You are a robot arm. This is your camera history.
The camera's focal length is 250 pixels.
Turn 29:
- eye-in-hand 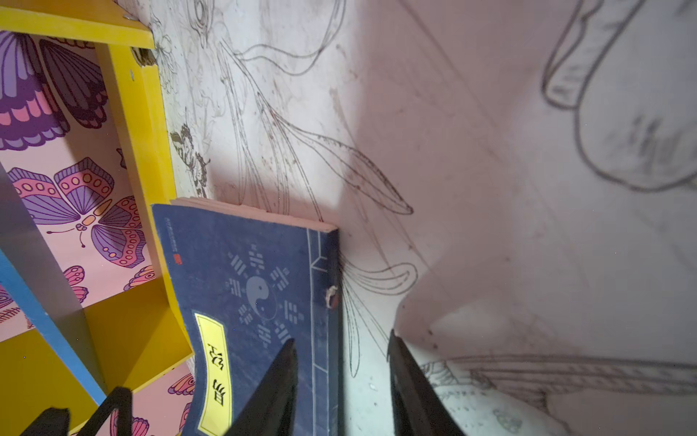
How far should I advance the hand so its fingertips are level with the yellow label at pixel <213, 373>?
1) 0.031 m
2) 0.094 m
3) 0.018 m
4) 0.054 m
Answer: 4
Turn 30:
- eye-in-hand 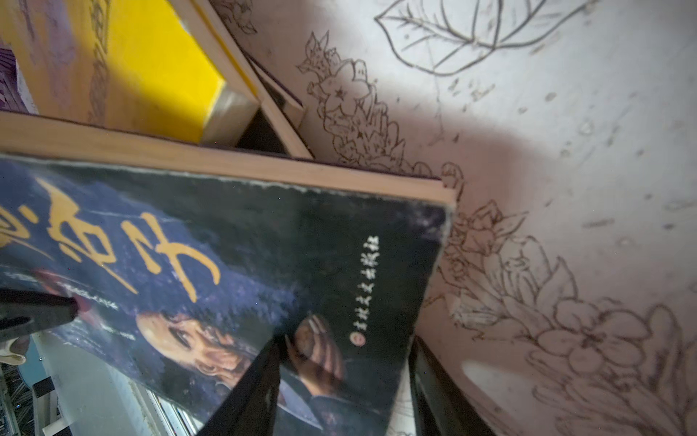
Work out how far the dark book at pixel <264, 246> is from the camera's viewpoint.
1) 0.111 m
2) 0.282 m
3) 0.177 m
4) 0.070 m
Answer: 4
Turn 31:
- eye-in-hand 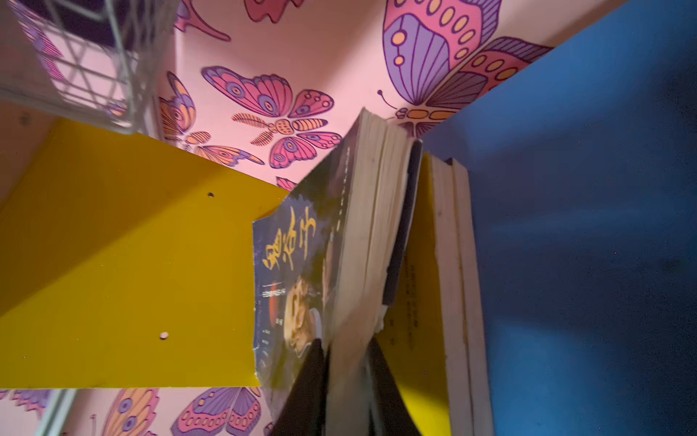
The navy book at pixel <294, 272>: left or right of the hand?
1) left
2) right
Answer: 1
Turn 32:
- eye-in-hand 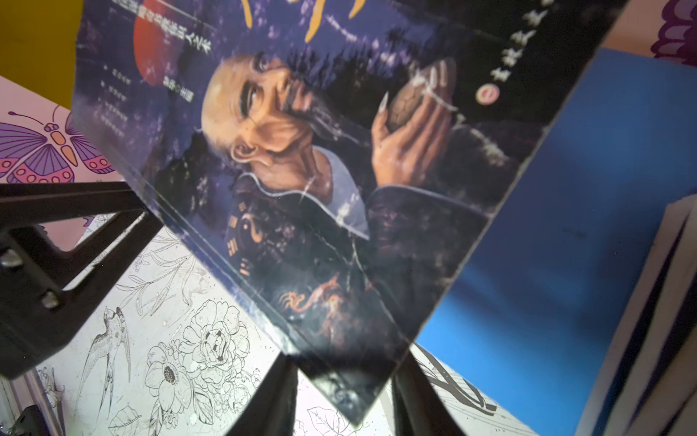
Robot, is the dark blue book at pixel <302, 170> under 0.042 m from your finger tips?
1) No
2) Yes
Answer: 1
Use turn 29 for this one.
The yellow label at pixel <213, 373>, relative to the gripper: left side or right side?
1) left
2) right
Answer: 1
